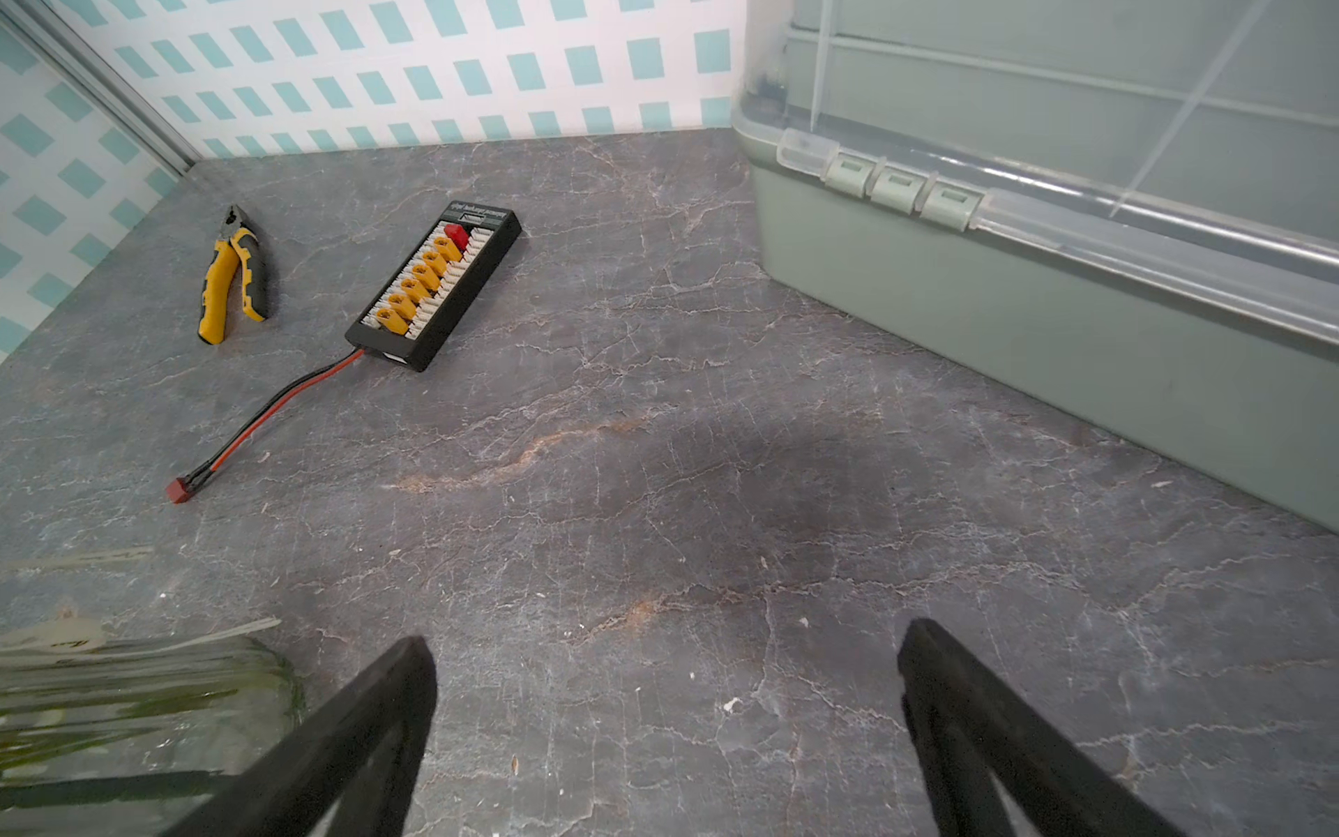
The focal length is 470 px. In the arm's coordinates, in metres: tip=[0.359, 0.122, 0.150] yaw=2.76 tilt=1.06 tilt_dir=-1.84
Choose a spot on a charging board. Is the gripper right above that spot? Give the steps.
Charging board: at (434, 287)
Spot straight below the gripper: (719, 710)
Gap right in the picture ≈ -0.203 m
Gap up in the picture ≈ 0.259 m
Picture right, in the arm's axes = (cos(yaw), sin(yaw)) = (cos(2.76), sin(2.76)) = (-0.928, 0.372)
Picture up, in the arm's axes = (-sin(yaw), cos(yaw)) = (-0.372, -0.928)
Move = gap right × picture right + gap up × picture up = -0.203 × (-0.928, 0.372) + 0.259 × (-0.372, -0.928) = (0.092, -0.316) m
Goal = tip + move = (0.359, 0.122) + (0.092, -0.316) = (0.451, -0.194) m
Length of the move = √(0.092² + (-0.316)²) = 0.329 m
Lined up (within 0.02 m)? 0.329 ≥ 0.02, so no
